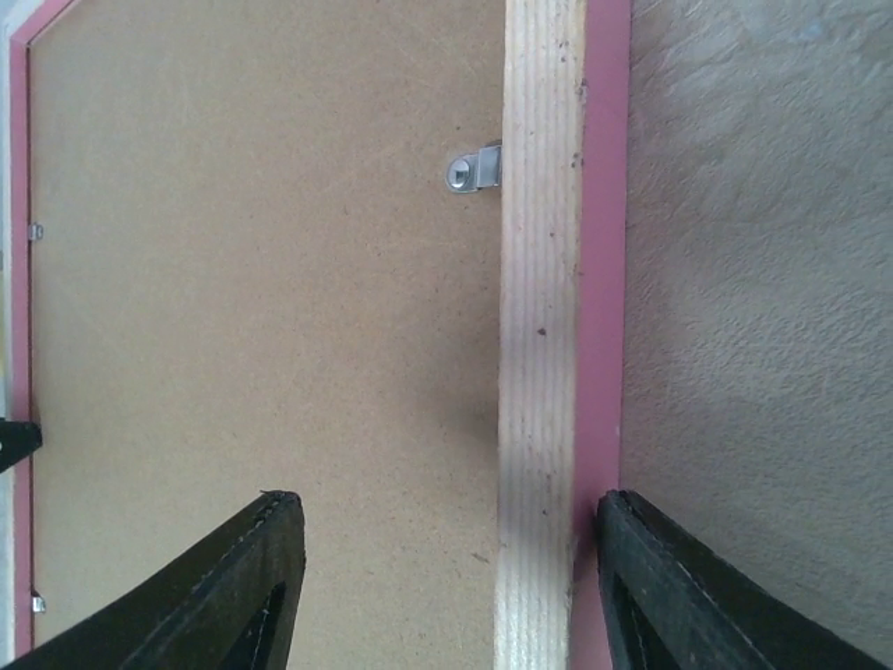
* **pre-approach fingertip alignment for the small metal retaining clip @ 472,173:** 0.2 inches to the right, 2.0 inches up
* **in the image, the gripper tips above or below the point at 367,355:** below
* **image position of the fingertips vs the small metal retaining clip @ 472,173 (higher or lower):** lower
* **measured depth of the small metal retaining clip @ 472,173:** 4.4 inches
